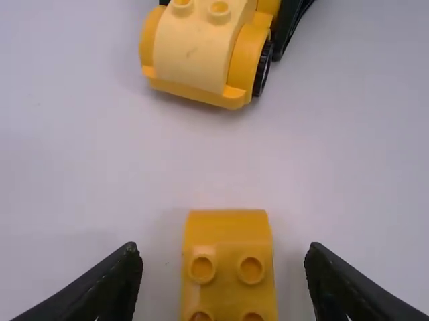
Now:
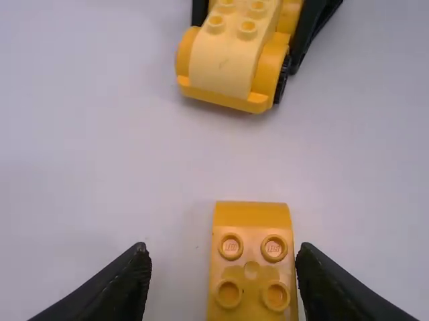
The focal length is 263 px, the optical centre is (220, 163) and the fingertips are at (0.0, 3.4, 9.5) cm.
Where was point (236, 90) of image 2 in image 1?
[209, 83]
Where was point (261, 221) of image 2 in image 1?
[235, 237]
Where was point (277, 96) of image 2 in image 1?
[257, 89]
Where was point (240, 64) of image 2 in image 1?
[212, 53]
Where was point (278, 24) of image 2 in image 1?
[259, 2]
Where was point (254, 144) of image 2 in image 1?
[231, 143]
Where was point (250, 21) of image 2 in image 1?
[222, 2]
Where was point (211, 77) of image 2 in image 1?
[179, 69]
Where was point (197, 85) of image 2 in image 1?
[164, 76]
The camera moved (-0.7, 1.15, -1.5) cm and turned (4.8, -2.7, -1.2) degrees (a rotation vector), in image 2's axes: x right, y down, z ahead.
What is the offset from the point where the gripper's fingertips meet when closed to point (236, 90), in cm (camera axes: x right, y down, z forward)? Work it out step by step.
Same point in image 1: (209, 83)
Lens distortion: small
Without the rotation = (209, 83) rotated by (-4.8, 2.7, 1.2) degrees = (223, 106)
Disparity in y = 106 - 90 = 16 px
Pixels from centre = 106 - 163 = -57 px
Depth = (focal length * move down - pixels from centre * move ahead) / disparity = (263 * 1.15 - (-57) * (-1.5)) / 16 = (302.45 - 85.5) / 16 = 216.95 / 16 = 13.6 cm
Right of the camera = (x - centre x) * depth / focal length = (236 - 220) * 13.6 / 263 = 0.8 cm
Down from the camera = (y - centre y) * depth / focal length = (90 - 163) * 13.6 / 263 = -3.8 cm
From the fingertips = (right, down, depth) - fingertips = (0.8, -3.8, 13.6) - (0.0, 3.4, 9.5) = (0.8, -7.2, 4.1) cm
Between the fingers? no
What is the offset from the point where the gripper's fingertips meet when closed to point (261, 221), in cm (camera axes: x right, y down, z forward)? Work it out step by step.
Same point in image 1: (235, 237)
Lens distortion: small
Without the rotation = (235, 237) rotated by (-4.8, 2.7, 1.2) degrees = (246, 262)
Disparity in y = 262 - 221 = 41 px
Pixels from centre = 262 - 163 = 99 px
Depth = (focal length * move down - pixels from centre * move ahead) / disparity = (263 * 1.15 - 99 * (-1.5)) / 41 = (302.45 - (-148.5)) / 41 = 450.95 / 41 = 11.0 cm
Right of the camera = (x - centre x) * depth / focal length = (261 - 220) * 11.0 / 263 = 1.7 cm
Down from the camera = (y - centre y) * depth / focal length = (221 - 163) * 11.0 / 263 = 2.4 cm
From the fingertips = (right, down, depth) - fingertips = (1.7, 2.4, 11.0) - (0.0, 3.4, 9.5) = (1.7, -1.0, 1.5) cm
Between the fingers? no
